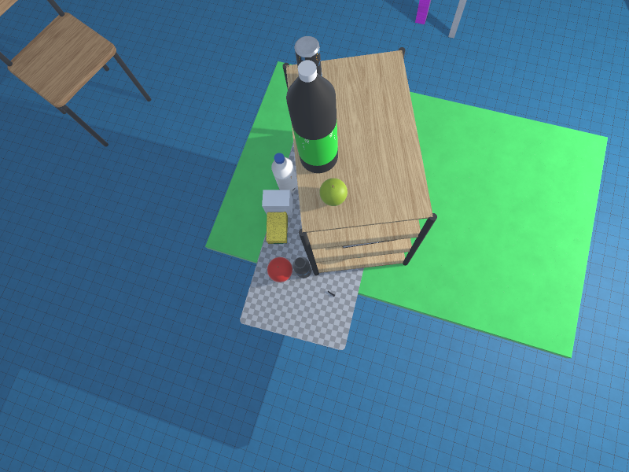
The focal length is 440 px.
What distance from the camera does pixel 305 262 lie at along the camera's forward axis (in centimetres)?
130.6

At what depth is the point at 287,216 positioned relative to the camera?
4.739 ft

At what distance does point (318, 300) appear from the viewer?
1372 millimetres

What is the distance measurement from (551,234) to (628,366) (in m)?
1.23

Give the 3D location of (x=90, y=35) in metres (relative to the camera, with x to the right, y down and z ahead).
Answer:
(-1.177, -1.053, 2.297)

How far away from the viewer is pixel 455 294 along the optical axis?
134.8 centimetres

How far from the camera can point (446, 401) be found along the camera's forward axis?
6.941ft

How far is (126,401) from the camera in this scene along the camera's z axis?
7.286 ft

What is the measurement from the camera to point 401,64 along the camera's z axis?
104.9cm

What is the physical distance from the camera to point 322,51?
2.71 metres

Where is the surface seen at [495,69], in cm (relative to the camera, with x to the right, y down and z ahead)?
(107.2, -98.4, 259.2)

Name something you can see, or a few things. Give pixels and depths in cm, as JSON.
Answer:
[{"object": "bottle", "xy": [302, 267], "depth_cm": 129.6}, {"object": "block", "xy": [277, 201], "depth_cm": 138.2}]

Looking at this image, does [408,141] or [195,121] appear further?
[195,121]

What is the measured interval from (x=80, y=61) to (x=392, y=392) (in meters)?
2.30

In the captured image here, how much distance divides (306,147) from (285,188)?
1.843ft

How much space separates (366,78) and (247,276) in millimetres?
1518

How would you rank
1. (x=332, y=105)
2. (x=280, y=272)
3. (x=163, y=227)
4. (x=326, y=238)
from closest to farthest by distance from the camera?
(x=332, y=105) < (x=326, y=238) < (x=280, y=272) < (x=163, y=227)

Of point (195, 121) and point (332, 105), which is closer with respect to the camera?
point (332, 105)
